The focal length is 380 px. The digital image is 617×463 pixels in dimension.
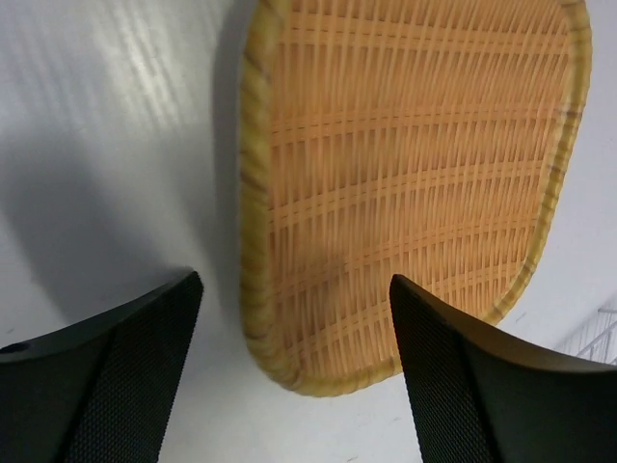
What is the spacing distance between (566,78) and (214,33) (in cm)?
19.4

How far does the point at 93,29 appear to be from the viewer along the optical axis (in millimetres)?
107

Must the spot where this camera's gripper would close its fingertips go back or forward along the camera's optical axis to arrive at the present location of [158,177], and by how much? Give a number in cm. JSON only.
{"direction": "back", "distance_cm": 2.0}

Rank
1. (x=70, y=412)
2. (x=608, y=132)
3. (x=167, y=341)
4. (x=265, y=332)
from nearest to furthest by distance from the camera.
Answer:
(x=70, y=412), (x=167, y=341), (x=265, y=332), (x=608, y=132)

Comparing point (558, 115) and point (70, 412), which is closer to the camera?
point (70, 412)

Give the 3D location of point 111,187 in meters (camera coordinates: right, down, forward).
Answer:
(-0.064, -0.015, 0.123)

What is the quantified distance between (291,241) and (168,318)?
55 mm

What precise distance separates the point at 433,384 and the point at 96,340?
80 mm

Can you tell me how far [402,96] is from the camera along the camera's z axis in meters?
0.16

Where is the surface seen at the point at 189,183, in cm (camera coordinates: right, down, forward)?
(-4.2, -1.8, 13.5)

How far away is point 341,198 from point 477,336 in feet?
0.28

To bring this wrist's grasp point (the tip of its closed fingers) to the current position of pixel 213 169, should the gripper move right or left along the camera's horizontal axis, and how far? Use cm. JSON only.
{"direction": "left", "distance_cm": 2.8}

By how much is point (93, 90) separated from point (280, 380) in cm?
12.9

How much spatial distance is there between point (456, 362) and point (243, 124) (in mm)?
95

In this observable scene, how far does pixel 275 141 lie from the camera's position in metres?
0.13

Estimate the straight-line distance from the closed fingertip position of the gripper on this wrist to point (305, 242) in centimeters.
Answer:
1.6

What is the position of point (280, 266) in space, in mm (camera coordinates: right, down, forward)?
(-11, 13, 150)

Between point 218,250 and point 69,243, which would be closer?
point 69,243

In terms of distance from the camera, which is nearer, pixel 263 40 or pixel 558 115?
pixel 263 40

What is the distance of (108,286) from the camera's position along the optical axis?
0.439 feet

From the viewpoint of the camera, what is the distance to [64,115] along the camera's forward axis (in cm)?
11.1

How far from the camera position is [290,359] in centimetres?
16.5

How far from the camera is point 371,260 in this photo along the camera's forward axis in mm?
178

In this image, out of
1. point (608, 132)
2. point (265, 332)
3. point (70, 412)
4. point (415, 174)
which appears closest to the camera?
point (70, 412)

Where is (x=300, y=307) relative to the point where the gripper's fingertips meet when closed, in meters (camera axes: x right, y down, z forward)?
(0.003, 0.014, 0.013)

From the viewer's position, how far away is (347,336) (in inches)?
7.28

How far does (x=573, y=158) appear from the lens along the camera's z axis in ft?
0.83
